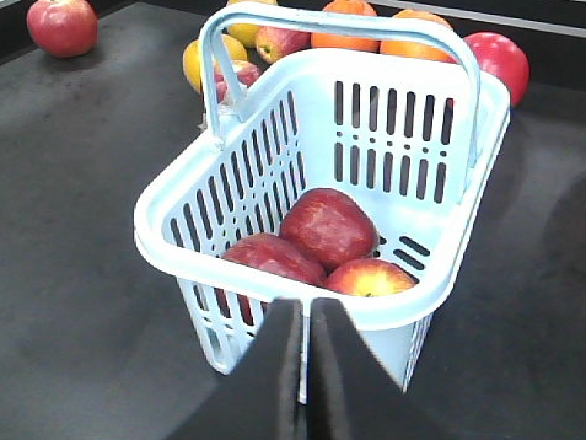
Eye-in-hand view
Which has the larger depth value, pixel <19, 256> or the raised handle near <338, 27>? Pixel <19, 256>
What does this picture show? A pale plastic basket holding a few reddish fruits stands on a dark surface, with more fruit behind it and a dark gripper at the bottom edge.
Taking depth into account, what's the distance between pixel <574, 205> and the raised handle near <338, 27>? 36 centimeters
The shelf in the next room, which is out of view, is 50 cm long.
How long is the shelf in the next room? The shelf in the next room is 50 cm long.
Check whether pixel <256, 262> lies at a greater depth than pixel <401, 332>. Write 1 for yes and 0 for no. 1
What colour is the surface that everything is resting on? The surface is dark grey to black.
